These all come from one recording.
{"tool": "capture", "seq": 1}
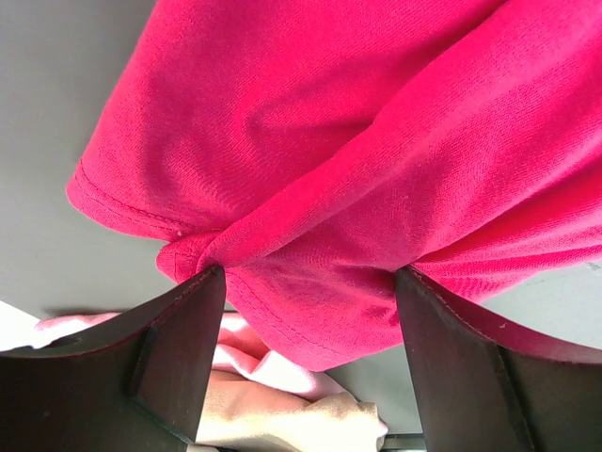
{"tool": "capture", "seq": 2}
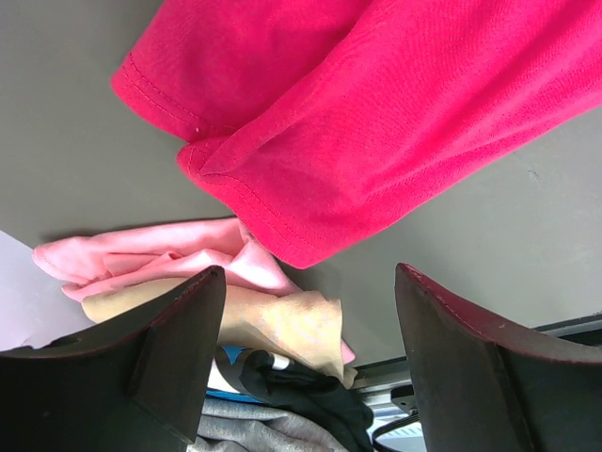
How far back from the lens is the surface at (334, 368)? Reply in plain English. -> The surface at (334, 368) has a depth from the camera of 28.1 cm.
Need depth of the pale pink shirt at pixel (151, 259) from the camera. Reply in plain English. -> In camera coordinates, the pale pink shirt at pixel (151, 259) has a depth of 26.8 cm.
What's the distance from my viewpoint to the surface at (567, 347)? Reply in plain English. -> The estimated depth of the surface at (567, 347) from the camera is 6.8 cm.
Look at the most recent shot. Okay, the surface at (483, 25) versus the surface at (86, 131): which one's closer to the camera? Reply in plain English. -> From the camera's viewpoint, the closer of the surface at (483, 25) and the surface at (86, 131) is the surface at (483, 25).
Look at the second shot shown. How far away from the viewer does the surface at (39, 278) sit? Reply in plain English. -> The surface at (39, 278) appears at a camera distance of 34.1 cm.
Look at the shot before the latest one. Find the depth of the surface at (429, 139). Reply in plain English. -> From where the picture was taken, the surface at (429, 139) is about 9.6 cm away.
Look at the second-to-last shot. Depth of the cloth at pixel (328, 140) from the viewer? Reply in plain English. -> The camera sees the cloth at pixel (328, 140) at a depth of 11.0 cm.
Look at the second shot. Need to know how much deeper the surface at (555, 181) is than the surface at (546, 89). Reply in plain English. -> The depth of the surface at (555, 181) minus the depth of the surface at (546, 89) comes out to 4.5 cm.
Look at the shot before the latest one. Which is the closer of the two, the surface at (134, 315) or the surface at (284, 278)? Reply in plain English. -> Of the surface at (134, 315) and the surface at (284, 278), the shallower in depth is the surface at (134, 315).
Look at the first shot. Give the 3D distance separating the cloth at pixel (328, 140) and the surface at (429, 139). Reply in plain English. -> The straight-line distance between the cloth at pixel (328, 140) and the surface at (429, 139) is 2.9 cm.
